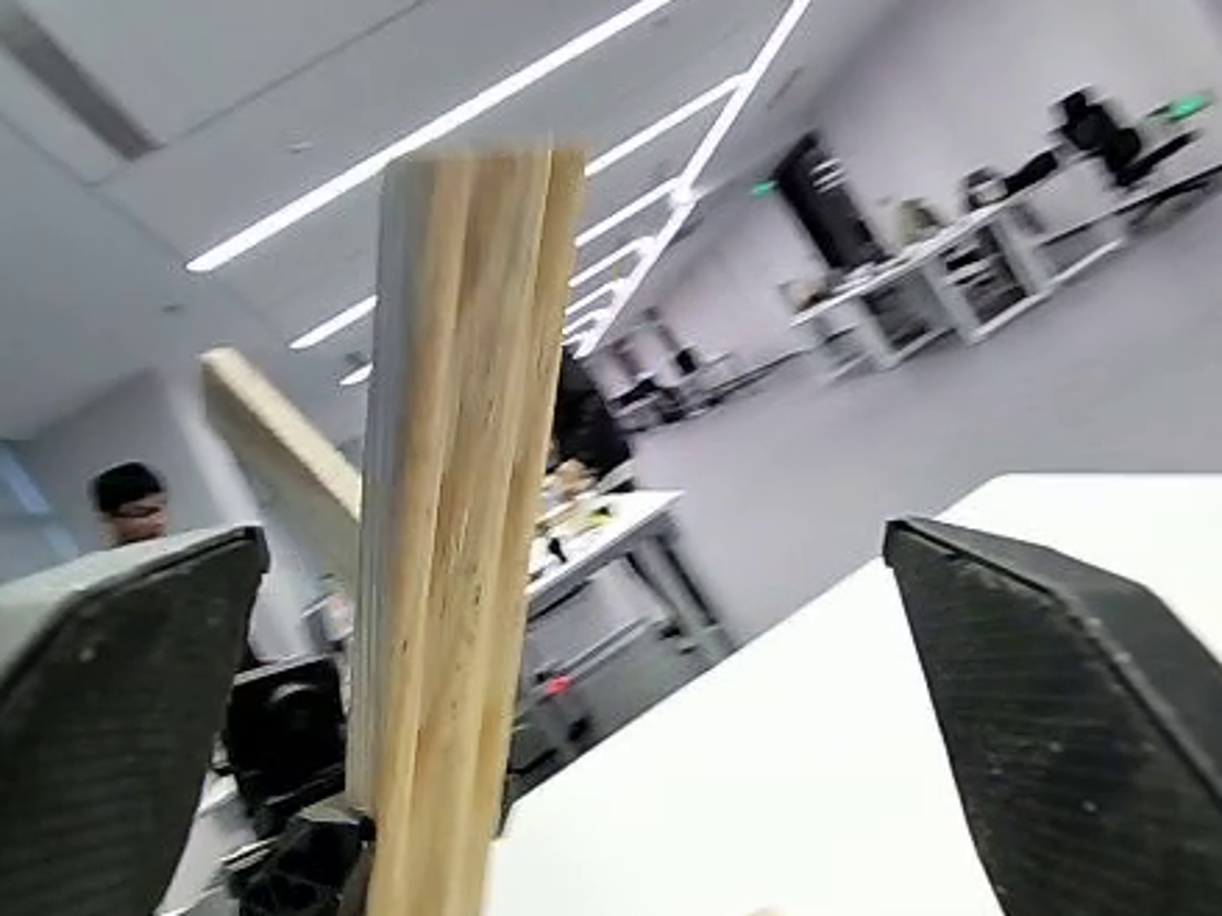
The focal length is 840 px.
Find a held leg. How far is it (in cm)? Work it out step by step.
Location: (455, 633)
Edge pixels: (351, 578), (523, 597)
Size in the image = √((523 − 351)² + (597 − 578)²) = 173 px
True size ≈ 4.1 cm
Distance = focal length × true size / size in the image = 840 × 4.1 / 173 = 19.9 cm
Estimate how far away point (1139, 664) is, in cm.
6.1
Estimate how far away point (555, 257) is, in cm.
17.5
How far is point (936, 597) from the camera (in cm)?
8.7
